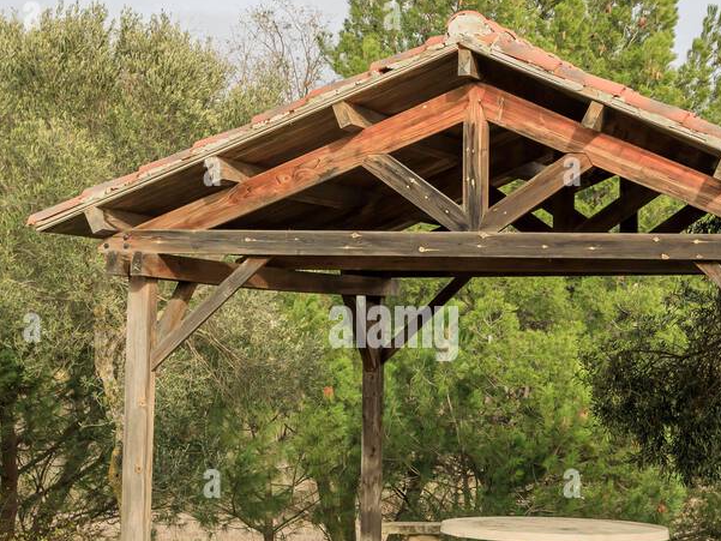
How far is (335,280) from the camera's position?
528 inches

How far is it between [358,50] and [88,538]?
8105mm

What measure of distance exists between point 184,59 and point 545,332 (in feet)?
17.9

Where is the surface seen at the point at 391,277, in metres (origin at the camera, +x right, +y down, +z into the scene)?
(0.32, 0.08, 14.30)

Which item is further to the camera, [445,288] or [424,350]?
[424,350]

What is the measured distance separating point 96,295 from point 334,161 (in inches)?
267

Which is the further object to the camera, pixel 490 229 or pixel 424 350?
pixel 424 350

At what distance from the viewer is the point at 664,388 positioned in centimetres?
1286

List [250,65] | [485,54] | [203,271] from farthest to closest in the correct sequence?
[250,65], [203,271], [485,54]

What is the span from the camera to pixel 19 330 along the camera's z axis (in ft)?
55.0

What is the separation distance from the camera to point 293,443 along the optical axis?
17.5 metres

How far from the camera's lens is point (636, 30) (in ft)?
64.4

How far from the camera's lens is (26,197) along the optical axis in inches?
644

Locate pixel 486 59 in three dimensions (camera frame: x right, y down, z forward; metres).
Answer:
(0.88, -1.46, 9.72)

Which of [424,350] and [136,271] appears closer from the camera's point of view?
[136,271]

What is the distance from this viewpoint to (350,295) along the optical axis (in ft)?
46.3

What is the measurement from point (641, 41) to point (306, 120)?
1077 centimetres

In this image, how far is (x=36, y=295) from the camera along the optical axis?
16.2 meters

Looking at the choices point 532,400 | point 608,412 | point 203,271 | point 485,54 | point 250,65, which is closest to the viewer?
point 485,54

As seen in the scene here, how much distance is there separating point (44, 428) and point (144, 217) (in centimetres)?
967

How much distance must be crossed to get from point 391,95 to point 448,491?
8.61 m

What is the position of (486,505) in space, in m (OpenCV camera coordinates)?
(1.51, 2.82, 16.40)

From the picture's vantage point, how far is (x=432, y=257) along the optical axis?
979cm
